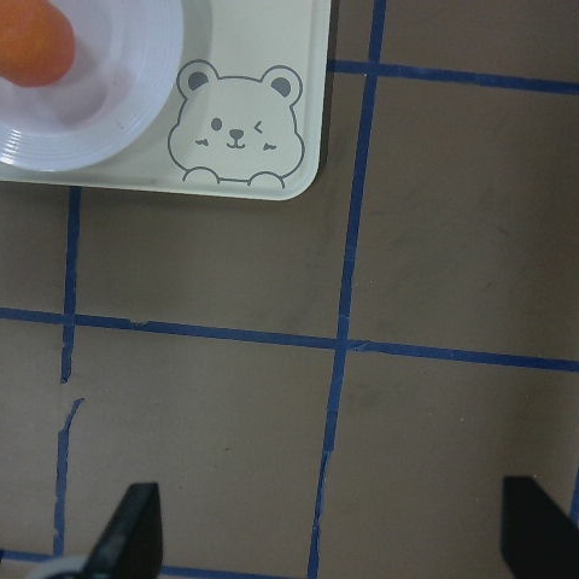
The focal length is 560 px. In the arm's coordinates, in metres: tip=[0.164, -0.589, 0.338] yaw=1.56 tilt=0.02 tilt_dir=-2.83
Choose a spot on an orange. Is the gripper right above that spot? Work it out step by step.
Orange: pixel (22, 39)
Where the gripper would land: (303, 320)
Offset right in the image ≈ -0.200 m
Offset up in the image ≈ 0.222 m
Image right, in the arm's axes = (cos(yaw), sin(yaw)) = (cos(1.56), sin(1.56)) = (0.011, 1.000)
Image up, in the arm's axes = (-sin(yaw), cos(yaw)) = (-1.000, 0.011)
Move = offset right × image right + offset up × image up = -0.200 × (0.011, 1.000) + 0.222 × (-1.000, 0.011) = (-0.224, -0.198) m
Goal = tip + move = (0.164, -0.589) + (-0.224, -0.198) = (-0.060, -0.787) m
Distance to move = √((-0.224)² + (-0.198)²) = 0.299 m
Lined up (within 0.02 m)? 0.299 ≥ 0.02, so no
